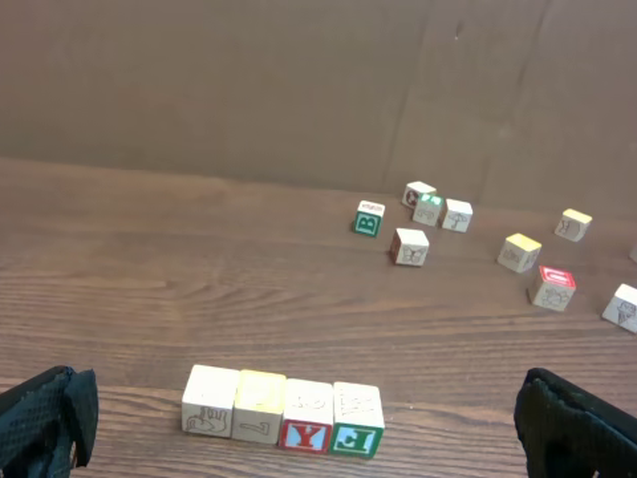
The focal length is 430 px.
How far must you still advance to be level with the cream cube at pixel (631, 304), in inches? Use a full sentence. The along-axis distance from the fingertips to the cream cube at pixel (631, 304) works out to 10.5 inches.
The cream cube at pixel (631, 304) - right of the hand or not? yes
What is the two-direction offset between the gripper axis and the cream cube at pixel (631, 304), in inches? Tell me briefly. Move the gripper 12.7 inches right and 6.3 inches down.
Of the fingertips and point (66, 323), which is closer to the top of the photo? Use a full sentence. Point (66, 323) is closer to the top edge than the fingertips.
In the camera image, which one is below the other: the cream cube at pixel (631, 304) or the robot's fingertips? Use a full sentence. In the camera image, the robot's fingertips are below the cream cube at pixel (631, 304).
